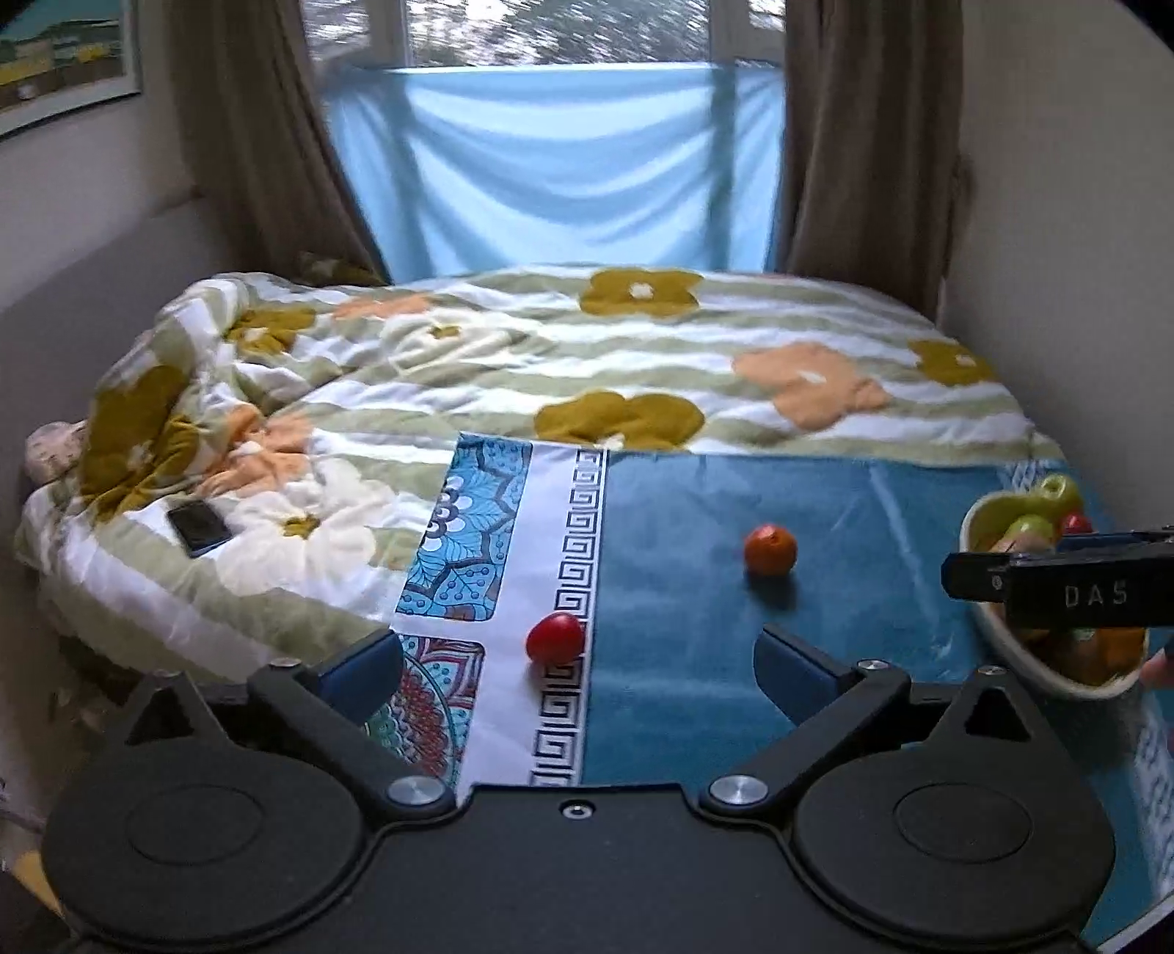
[request] The floral duvet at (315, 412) or the red fruit at (556, 641): which one is farther away from the camera? Answer in a sentence.
[reply] Of the floral duvet and the red fruit at (556, 641), the one sitting further away is the floral duvet.
[request] Find the true width of the red fruit at (556, 641). A rough figure will do. Answer in a sentence.
[reply] From the image, the width of the red fruit at (556, 641) is estimated at 0.03 metres.
[request] If you measured from the camera, would the orange at (772, 551) or the dark phone be closer? Answer in a sentence.
[reply] Between the orange at (772, 551) and the dark phone, the lens is nearest to the orange.
[request] How much distance separates the camera from the bowl? A rough figure will do. Tell me briefly.
[reply] The bowl sits 0.35 metres from the camera.
